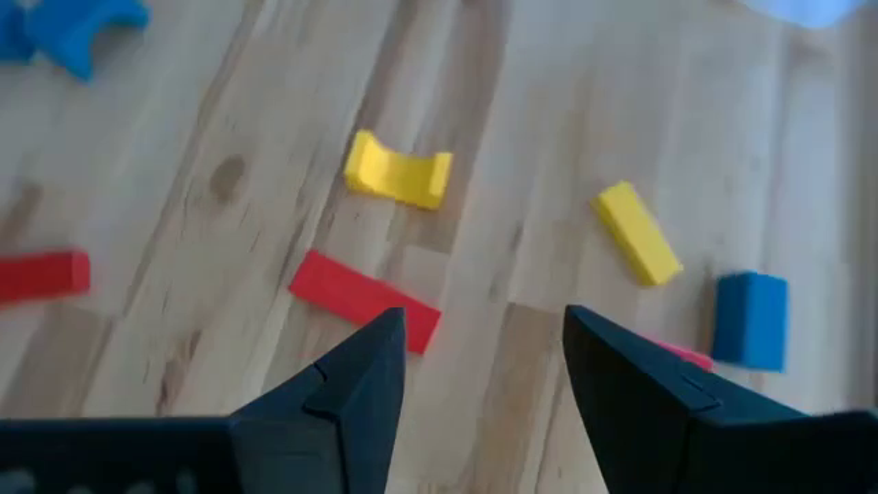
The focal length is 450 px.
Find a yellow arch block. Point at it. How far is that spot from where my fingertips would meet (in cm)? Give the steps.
Where the fingertips would meet: at (490, 323), depth ≈ 10.9 cm
Yellow arch block: at (399, 170), depth ≈ 29.6 cm
Ahead = object depth - fingertip depth = 29.6 - 10.9 = 18.7 cm
Right of the fingertips ≈ -4.2 cm
Down from the fingertips ≈ -7.0 cm
Distance = √(ahead² + right² + down²) = √(18.7² + (-4.2)² + (-7.0)²) = 20.4 cm
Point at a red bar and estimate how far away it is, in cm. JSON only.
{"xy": [364, 301], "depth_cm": 27.0}
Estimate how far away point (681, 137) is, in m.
0.339
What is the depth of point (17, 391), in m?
0.246
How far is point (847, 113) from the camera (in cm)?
36.5
